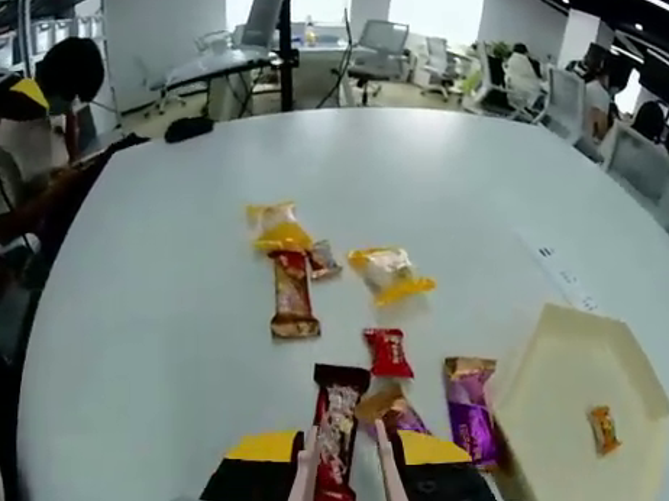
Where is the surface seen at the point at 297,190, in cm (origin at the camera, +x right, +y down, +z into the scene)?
(-4.4, -7.2, 36.1)

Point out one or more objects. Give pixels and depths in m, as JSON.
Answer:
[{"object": "dark red wrapped bar", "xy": [339, 436], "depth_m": 0.154}, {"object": "purple packet", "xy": [471, 409], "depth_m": 0.161}, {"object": "white desk", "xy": [171, 309], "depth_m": 0.231}, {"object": "cream hexagonal tray", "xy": [577, 367], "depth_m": 0.189}]

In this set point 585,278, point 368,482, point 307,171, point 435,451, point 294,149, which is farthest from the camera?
point 294,149

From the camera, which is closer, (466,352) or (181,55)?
(466,352)

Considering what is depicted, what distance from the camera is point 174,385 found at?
0.182m

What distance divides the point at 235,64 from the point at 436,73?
12.767ft

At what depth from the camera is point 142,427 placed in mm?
156

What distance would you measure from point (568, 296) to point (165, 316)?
1.286 feet

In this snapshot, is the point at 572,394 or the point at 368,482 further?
the point at 572,394

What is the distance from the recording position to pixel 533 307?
0.796 feet

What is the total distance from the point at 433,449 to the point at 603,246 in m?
0.451

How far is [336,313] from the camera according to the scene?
0.234m

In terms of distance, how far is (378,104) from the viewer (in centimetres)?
308.6

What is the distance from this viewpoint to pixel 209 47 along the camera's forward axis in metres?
1.880

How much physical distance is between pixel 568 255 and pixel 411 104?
134.87 inches

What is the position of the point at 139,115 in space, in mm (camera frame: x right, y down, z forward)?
(-2657, -1944, 3291)

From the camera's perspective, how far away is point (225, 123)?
1.795 feet

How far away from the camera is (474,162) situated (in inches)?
17.94
